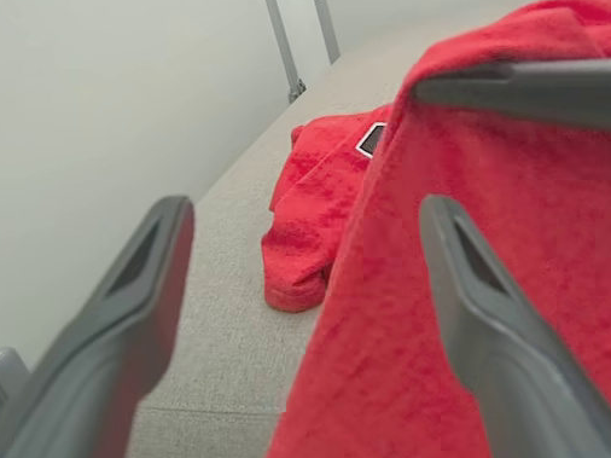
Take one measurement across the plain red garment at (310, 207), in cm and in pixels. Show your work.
Real size ≈ 16.4 cm
Opposite edges: (276, 307), (343, 116)
Apparent size = √((343 - 276)² + (307 - 116)²) = 202 px
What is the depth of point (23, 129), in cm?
77.4
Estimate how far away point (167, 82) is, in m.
1.07
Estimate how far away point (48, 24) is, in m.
0.83
